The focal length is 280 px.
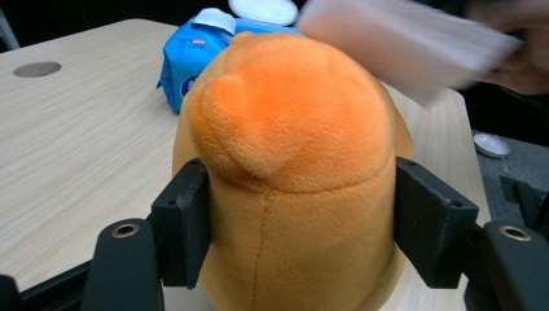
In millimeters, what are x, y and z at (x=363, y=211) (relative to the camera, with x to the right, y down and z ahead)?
(24, 15, 73)

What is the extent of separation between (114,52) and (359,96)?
0.441 m

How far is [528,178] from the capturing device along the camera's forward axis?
3.964ft

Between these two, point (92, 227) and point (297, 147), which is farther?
point (92, 227)

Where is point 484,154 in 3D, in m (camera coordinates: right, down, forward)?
(0.991, -0.001, 1.300)

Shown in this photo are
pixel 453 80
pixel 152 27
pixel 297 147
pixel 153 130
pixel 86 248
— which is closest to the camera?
pixel 297 147

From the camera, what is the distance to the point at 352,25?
101 millimetres

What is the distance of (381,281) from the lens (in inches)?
3.37

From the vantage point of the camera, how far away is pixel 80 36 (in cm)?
44.9

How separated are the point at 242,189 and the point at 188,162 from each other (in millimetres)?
24

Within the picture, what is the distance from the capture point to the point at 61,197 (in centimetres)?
20.1

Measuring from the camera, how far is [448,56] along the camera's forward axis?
0.316 ft

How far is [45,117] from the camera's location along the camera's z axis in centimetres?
27.4

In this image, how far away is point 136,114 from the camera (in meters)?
0.288

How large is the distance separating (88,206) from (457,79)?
22.9 cm

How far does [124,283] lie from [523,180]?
1.589 metres

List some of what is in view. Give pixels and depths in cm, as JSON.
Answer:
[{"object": "plush toy", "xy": [291, 169], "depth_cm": 7.0}]

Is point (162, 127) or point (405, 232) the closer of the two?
point (405, 232)
